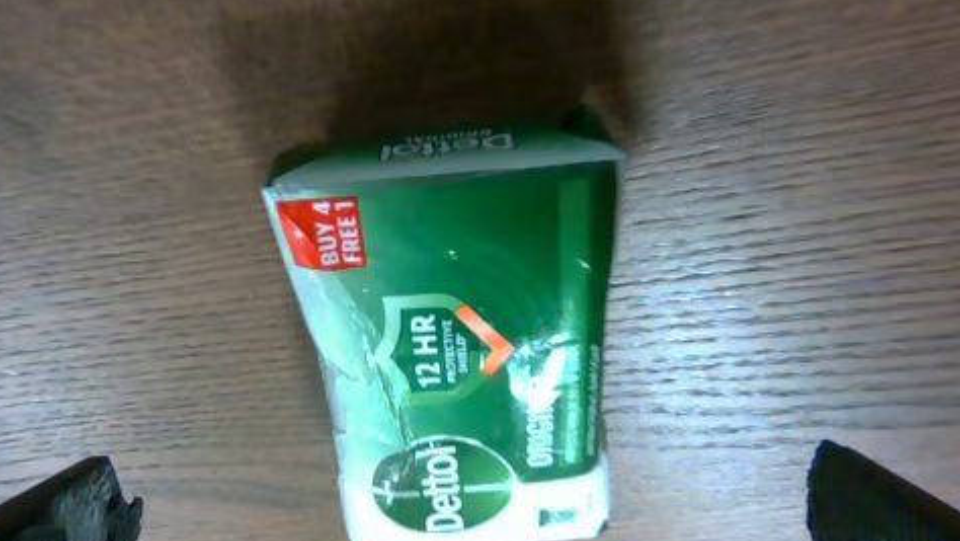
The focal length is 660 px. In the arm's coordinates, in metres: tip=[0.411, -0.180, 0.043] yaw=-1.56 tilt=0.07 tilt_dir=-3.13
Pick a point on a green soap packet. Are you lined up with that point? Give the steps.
Green soap packet: pixel (446, 225)
Where the gripper would land: (437, 401)
Offset right in the picture ≈ 0.001 m
Offset up in the picture ≈ 0.032 m
Picture right, in the arm's axes = (cos(yaw), sin(yaw)) = (cos(-1.56), sin(-1.56)) = (0.011, -1.000)
Picture up, in the arm's axes = (-sin(yaw), cos(yaw)) = (1.000, 0.011)
Move = offset right * picture right + offset up * picture up = 0.001 * (0.011, -1.000) + 0.032 * (1.000, 0.011) = (0.032, -0.001) m
Target = tip + move = (0.411, -0.180) + (0.032, -0.001) = (0.443, -0.181) m
Distance to move = sqrt(0.032^2 + (-0.001)^2) = 0.032 m
Lined up (within 0.02 m)? 0.032 >= 0.02, so no
